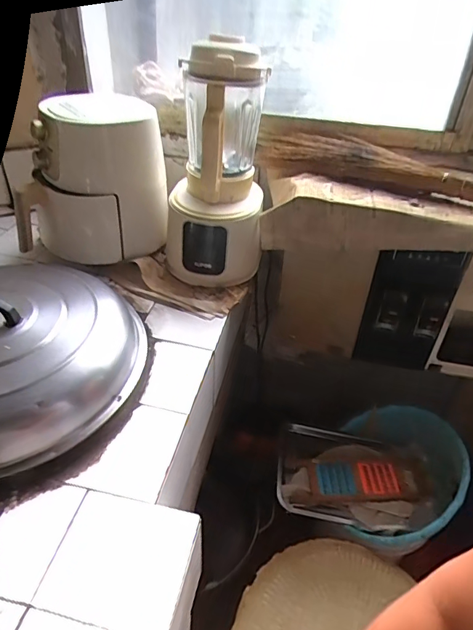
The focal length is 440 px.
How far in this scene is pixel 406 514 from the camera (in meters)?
1.040

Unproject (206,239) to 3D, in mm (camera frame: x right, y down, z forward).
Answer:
(-61, -155, 904)

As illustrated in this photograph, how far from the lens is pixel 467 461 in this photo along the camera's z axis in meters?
0.982

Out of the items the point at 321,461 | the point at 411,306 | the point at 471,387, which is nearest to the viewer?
the point at 411,306

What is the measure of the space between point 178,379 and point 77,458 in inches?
8.01

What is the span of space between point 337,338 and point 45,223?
28.65 inches

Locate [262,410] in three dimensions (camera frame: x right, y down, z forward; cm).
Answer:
(8.6, 32.4, 149.1)

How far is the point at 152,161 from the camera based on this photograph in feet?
3.211

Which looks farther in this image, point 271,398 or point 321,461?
point 271,398

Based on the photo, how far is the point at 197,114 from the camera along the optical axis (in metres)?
0.836

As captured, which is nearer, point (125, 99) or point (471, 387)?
point (125, 99)

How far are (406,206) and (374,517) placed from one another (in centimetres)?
70.9

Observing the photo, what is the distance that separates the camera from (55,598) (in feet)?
1.567

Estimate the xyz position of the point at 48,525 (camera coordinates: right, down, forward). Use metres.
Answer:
(-0.232, 0.259, 0.543)

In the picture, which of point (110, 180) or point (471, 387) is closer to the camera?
point (110, 180)

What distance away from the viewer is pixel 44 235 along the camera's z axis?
38.64 inches

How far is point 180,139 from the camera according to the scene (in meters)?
1.116

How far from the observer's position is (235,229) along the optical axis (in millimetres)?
889

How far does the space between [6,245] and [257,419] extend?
93.1 cm

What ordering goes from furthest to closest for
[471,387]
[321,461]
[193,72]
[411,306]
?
[471,387] → [321,461] → [411,306] → [193,72]

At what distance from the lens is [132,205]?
1.006 m

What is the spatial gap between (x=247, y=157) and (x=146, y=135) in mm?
217

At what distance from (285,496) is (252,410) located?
0.460 meters
